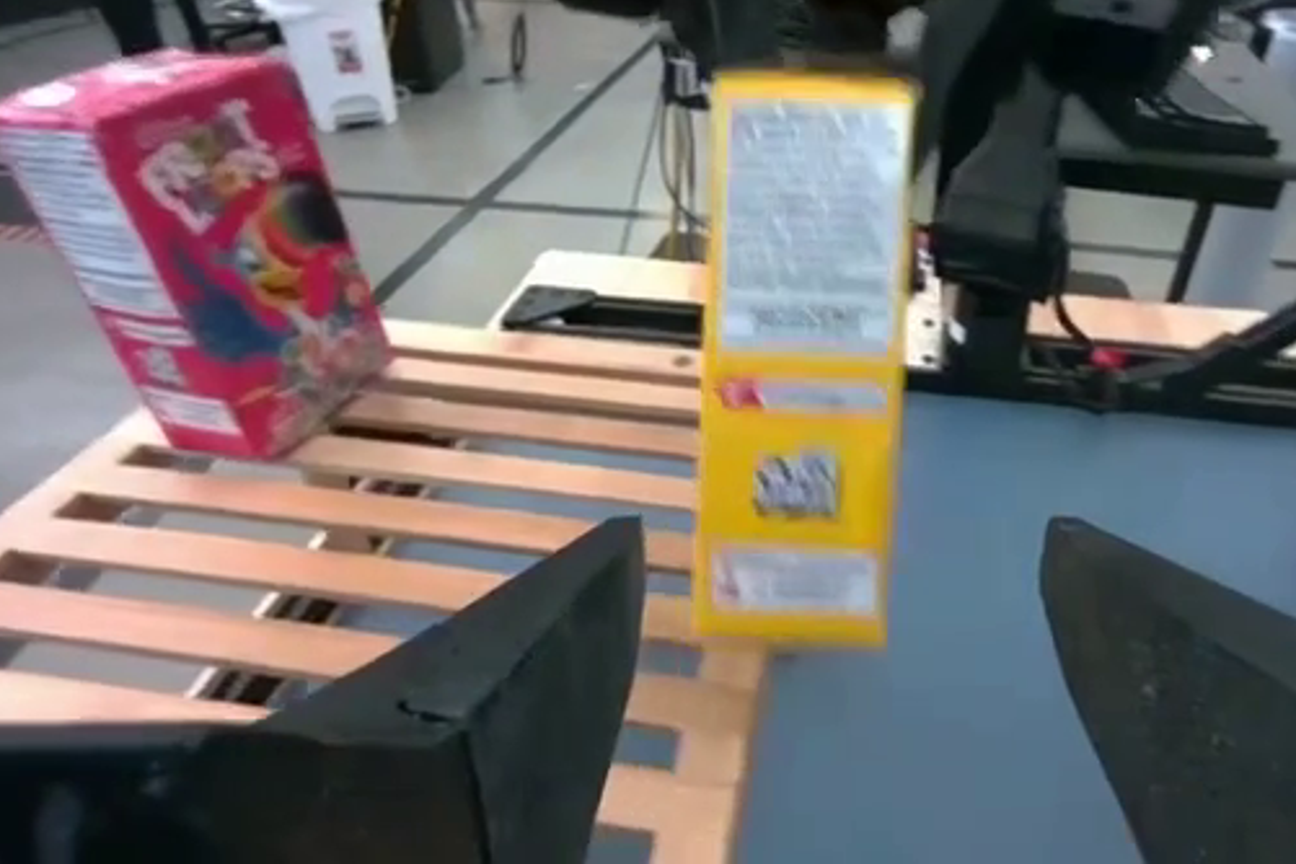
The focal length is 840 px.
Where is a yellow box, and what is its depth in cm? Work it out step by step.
Location: (810, 358)
Edge pixels: (791, 645), (815, 74)
Apparent size = √((815 − 791)² + (645 − 74)²) = 572 px
Physical size ≈ 12.0 cm
Distance from the camera = focal length × physical size ÷ apparent size = 840 × 12.0 ÷ 572 = 17.6 cm
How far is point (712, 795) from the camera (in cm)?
19.9
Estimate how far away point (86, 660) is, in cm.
23.5
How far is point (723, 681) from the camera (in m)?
0.225
